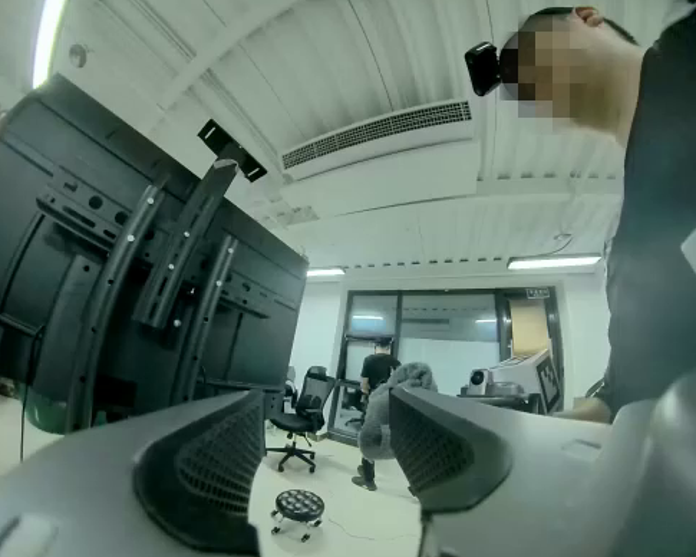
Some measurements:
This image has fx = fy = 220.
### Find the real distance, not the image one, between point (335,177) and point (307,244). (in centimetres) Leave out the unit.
183

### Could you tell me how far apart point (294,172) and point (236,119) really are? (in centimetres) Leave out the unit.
70

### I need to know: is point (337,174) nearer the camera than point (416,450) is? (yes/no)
No

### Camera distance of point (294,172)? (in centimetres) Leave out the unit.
165

